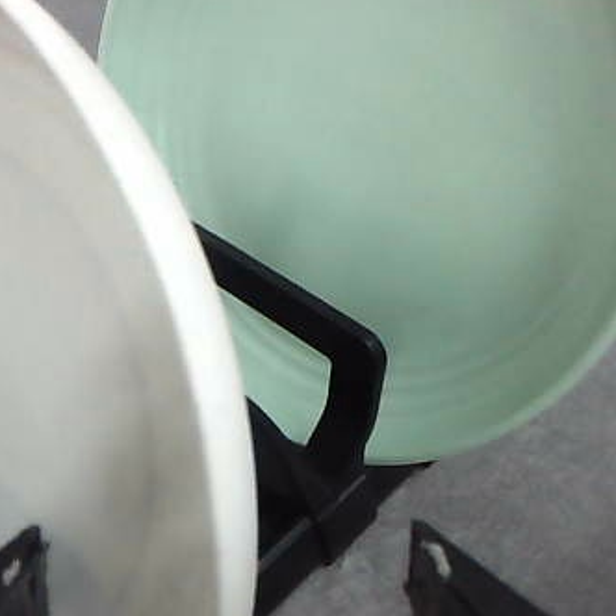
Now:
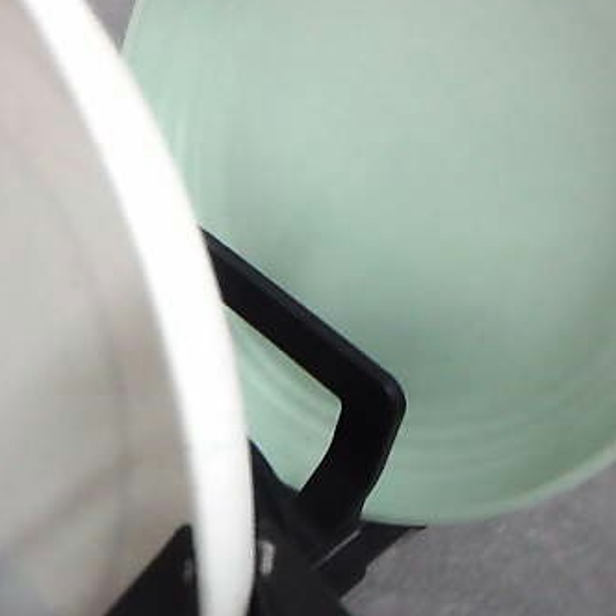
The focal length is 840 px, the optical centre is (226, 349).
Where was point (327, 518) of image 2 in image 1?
[332, 467]
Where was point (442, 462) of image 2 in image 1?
[432, 403]
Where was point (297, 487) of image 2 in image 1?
[303, 442]
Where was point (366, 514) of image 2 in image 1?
[368, 459]
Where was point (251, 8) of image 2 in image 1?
[209, 7]
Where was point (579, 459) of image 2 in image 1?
[550, 383]
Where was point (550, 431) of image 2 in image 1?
[523, 362]
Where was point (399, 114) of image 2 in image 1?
[356, 88]
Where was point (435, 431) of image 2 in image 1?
[423, 376]
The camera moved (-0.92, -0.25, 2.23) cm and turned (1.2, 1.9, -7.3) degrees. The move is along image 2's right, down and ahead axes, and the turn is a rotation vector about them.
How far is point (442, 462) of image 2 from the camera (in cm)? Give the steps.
In image 1: (432, 403)
Lens distortion: small
With the camera's turn undone = (432, 403) rotated by (-1.2, -1.9, 7.3) degrees = (394, 444)
Shift in x = 394 - 442 = -48 px
Pixels from centre = 394 - 226 = 168 px
Depth = (focal length * move right - pixels from centre * move ahead) / shift = (840 * (-0.92) - 168 * 2.23) / (-48) = (-772.8 - 374.64) / (-48) = -1147.44 / (-48) = 23.9 cm
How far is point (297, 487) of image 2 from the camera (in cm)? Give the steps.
In image 1: (303, 442)
Lens distortion: small
With the camera's turn undone = (303, 442) rotated by (-1.2, -1.9, 7.3) degrees = (262, 467)
Shift in x = 262 - 297 = -35 px
Pixels from centre = 262 - 226 = 36 px
Depth = (focal length * move right - pixels from centre * move ahead) / shift = (840 * (-0.92) - 36 * 2.23) / (-35) = (-772.8 - 80.28) / (-35) = -853.08 / (-35) = 24.4 cm
